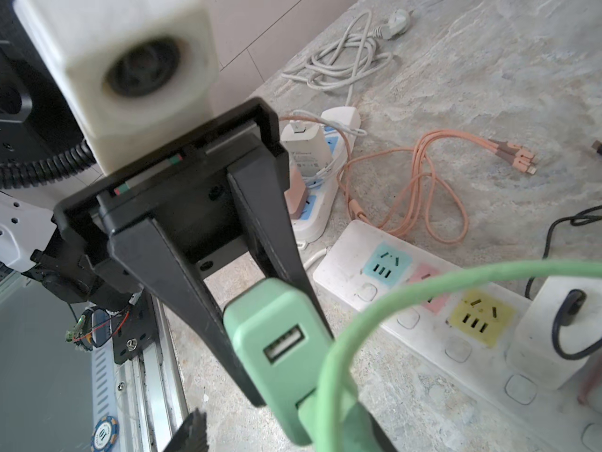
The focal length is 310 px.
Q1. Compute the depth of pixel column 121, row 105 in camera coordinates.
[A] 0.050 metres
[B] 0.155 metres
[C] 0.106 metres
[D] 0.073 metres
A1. [D]

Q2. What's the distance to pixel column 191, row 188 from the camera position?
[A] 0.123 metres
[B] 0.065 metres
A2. [A]

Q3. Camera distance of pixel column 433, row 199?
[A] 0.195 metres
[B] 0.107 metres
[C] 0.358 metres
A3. [C]

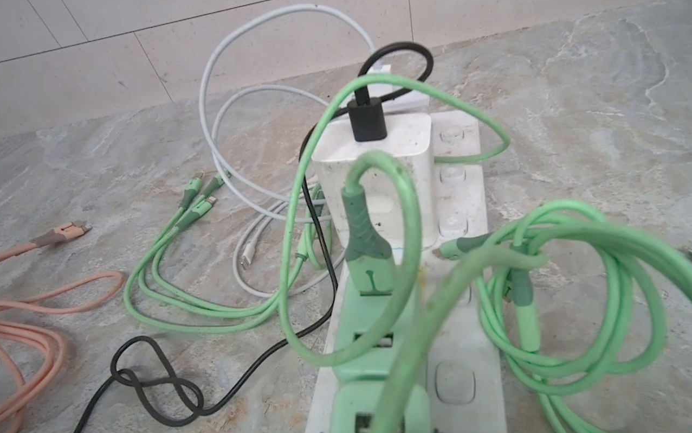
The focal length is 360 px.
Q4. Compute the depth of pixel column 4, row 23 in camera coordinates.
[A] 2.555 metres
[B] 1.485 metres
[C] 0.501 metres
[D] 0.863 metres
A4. [C]

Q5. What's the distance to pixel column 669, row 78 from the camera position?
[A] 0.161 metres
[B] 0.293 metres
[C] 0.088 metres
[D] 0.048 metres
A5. [B]

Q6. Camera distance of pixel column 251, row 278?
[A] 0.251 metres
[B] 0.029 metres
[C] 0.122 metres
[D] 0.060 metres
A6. [A]

